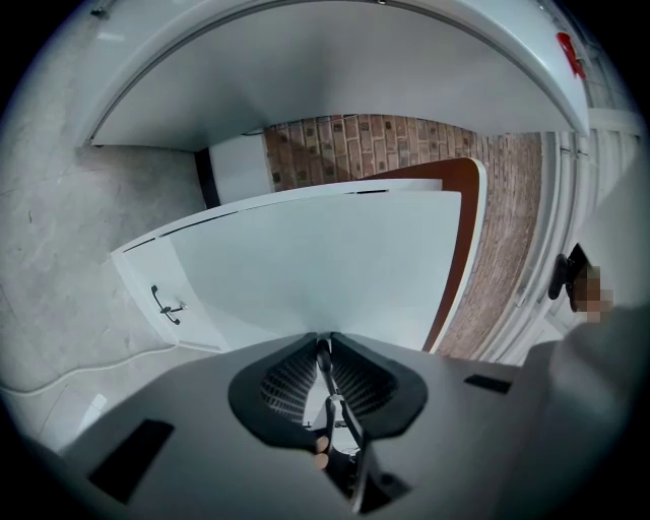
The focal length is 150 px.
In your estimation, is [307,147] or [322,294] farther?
[307,147]

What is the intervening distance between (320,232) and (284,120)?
28.35 inches

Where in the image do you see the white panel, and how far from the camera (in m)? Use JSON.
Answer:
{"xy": [325, 265], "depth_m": 0.092}

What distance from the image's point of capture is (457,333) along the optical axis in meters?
1.164

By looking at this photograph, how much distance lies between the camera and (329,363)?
0.320 ft

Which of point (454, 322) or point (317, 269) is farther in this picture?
point (454, 322)

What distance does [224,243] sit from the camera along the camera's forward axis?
90 millimetres

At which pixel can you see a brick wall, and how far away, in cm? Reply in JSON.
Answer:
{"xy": [376, 142], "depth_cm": 58.0}

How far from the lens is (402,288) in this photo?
0.310 feet

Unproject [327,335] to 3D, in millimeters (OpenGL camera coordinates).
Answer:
(2, -58, -107)

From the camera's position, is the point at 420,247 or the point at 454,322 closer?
the point at 420,247

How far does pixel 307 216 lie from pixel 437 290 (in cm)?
10.1

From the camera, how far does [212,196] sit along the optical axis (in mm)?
628

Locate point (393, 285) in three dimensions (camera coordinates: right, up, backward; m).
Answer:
(0.044, -0.018, -0.094)

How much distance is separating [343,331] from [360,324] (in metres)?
0.013

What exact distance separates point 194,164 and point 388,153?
92.0cm

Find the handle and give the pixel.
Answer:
(165, 310)

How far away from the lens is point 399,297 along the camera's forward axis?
9.6 cm

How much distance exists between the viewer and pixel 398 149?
589mm

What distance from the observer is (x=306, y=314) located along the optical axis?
10.4 cm
